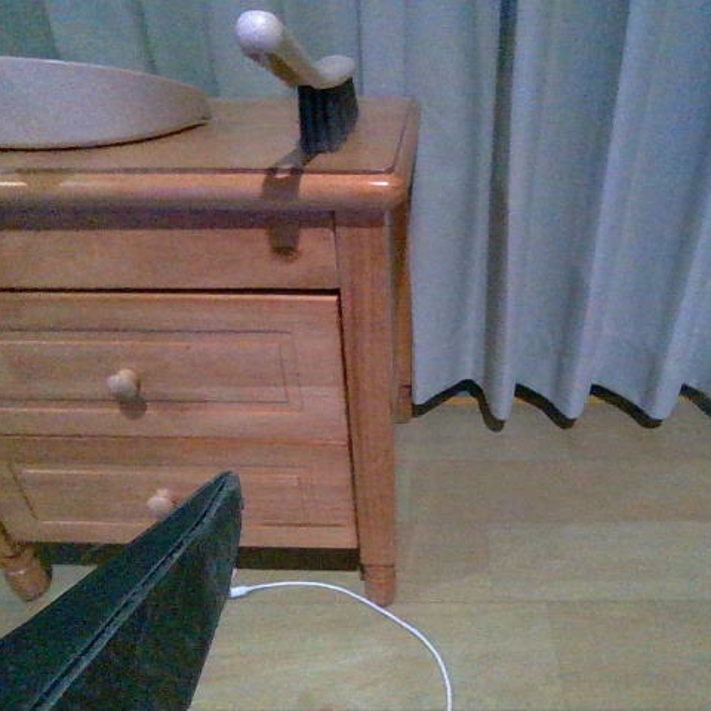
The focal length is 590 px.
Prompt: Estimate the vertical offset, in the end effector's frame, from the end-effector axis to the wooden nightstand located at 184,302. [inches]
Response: Shift 4.9 in down.

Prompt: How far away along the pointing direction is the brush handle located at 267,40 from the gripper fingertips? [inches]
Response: Around 11.6 in to go.

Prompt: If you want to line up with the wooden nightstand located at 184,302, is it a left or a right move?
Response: Left for the wooden nightstand located at 184,302.

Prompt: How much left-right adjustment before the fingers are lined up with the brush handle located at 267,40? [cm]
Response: 9.9 cm to the left or so.

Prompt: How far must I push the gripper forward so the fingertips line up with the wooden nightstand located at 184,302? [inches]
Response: 13.8 in forward.

